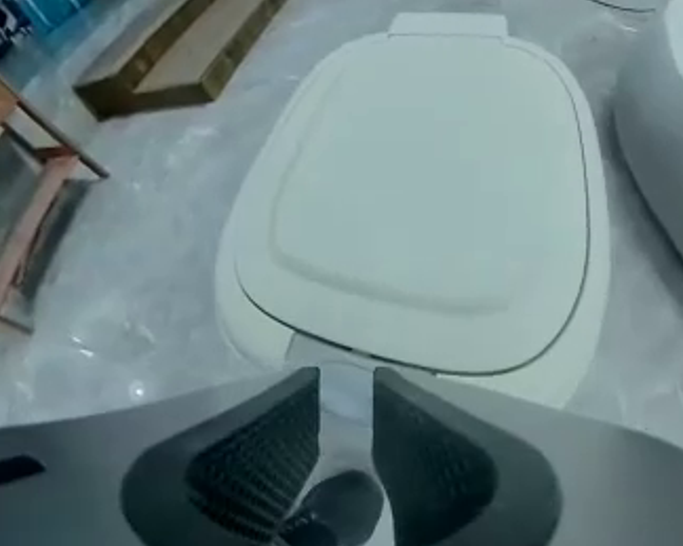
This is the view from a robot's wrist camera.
**Can you tell how far the spot at pixel (391, 144) is from the camera in inches? Roughly is fine. Leave out the unit.**
7

**Check whether the distance from the camera to the spot at pixel (110, 1) is below 20 inches.**
Nope

**Identify the one closer to the camera: the spot at pixel (184, 243) or the spot at pixel (475, 81).**
spot at pixel (475, 81)

**does the spot at pixel (135, 119) sit closer to the lens than the spot at pixel (374, 83) does**
Nope

**Checking: how far is the spot at pixel (475, 81) from the spot at pixel (317, 197) in inches? Roughly is fine. Leave out the unit.**
5

